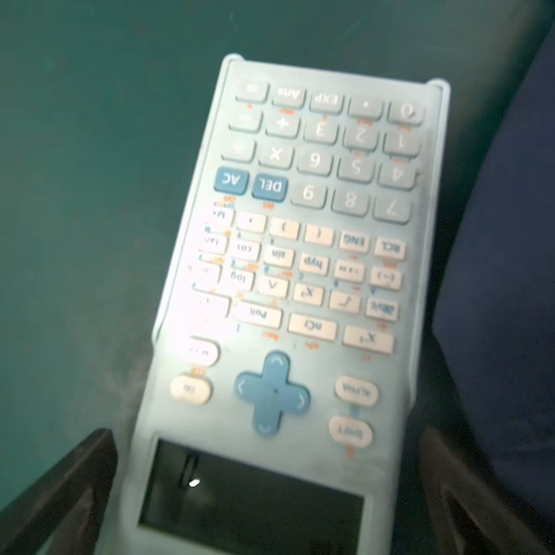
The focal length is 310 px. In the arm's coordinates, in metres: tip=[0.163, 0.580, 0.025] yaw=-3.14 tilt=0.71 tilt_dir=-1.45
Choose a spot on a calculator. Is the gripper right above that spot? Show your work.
Calculator: pixel (287, 241)
Going straight down, the gripper lands at: (253, 453)
Offset right in the picture ≈ 0.011 m
Offset up in the picture ≈ 0.061 m
Picture right, in the arm's axes = (cos(yaw), sin(yaw)) = (cos(-3.14), sin(-3.14)) = (-1.000, -0.002)
Picture up, in the arm's axes = (-sin(yaw), cos(yaw)) = (0.002, -1.000)
Move = offset right * picture right + offset up * picture up = 0.011 * (-1.000, -0.002) + 0.061 * (0.002, -1.000) = (-0.011, -0.061) m
Target = tip + move = (0.163, 0.580) + (-0.011, -0.061) = (0.152, 0.519) m
Length of the move = sqrt((-0.011)^2 + (-0.061)^2) = 0.062 m
Lined up (within 0.02 m)? 0.062 >= 0.02, so no
